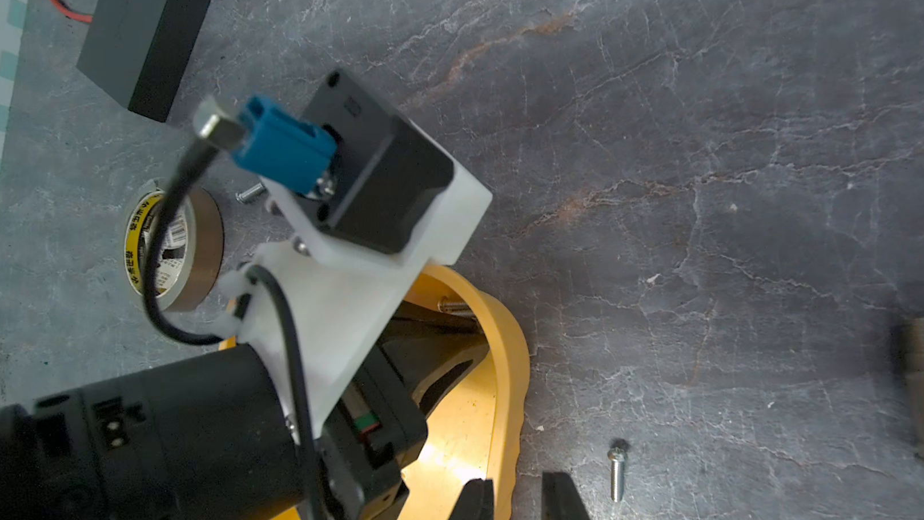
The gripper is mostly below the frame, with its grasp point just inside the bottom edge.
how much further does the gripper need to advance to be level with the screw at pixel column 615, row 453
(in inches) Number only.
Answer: 3.0
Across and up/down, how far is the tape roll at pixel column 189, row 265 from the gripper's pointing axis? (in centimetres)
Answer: left: 24.9, then down: 2.5
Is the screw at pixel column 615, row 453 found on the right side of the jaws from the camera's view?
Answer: Yep
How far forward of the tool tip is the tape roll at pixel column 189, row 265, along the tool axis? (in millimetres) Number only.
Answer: 201
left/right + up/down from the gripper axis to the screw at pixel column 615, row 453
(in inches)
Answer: right: 1.9, then down: 2.6
